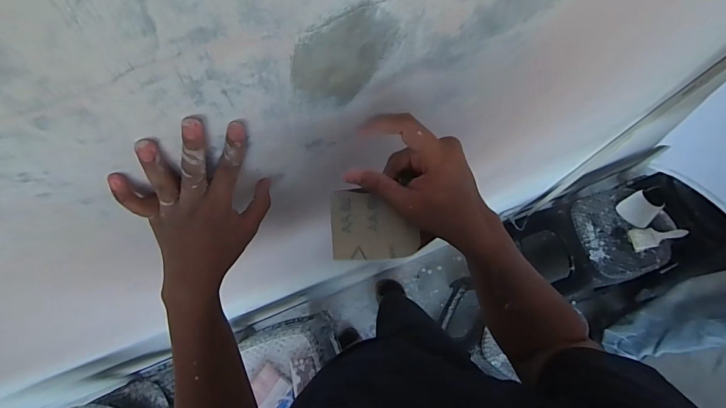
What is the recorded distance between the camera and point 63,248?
3.464 feet

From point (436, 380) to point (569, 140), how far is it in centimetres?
60.8

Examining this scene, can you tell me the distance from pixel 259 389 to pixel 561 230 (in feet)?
3.44

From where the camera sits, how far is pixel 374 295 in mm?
1556

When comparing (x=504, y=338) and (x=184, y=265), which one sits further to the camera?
(x=504, y=338)

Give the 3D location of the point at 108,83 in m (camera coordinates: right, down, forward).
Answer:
(-0.146, -0.069, 0.221)

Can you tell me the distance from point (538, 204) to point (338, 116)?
115.1 centimetres

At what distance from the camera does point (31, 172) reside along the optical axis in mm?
262

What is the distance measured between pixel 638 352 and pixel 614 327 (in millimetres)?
134

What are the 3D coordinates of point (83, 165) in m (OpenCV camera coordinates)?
(-0.200, -0.027, 0.276)

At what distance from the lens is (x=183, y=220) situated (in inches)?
13.61

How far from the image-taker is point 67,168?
10.72 inches

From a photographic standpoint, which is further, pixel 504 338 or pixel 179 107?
pixel 504 338

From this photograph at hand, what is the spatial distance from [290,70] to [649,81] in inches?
27.90

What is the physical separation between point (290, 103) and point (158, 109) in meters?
0.10

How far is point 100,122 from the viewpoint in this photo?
0.808 feet

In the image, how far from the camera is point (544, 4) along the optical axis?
1.072ft

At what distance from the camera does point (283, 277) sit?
3.731 ft

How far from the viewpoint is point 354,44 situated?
278 mm

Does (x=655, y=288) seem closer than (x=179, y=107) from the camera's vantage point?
No

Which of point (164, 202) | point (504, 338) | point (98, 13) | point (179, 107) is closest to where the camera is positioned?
point (98, 13)

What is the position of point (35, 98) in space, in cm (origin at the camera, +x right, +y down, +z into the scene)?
(-17.8, -5.7, 21.0)

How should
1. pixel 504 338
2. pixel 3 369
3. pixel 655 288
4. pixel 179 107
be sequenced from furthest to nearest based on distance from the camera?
pixel 655 288
pixel 3 369
pixel 504 338
pixel 179 107
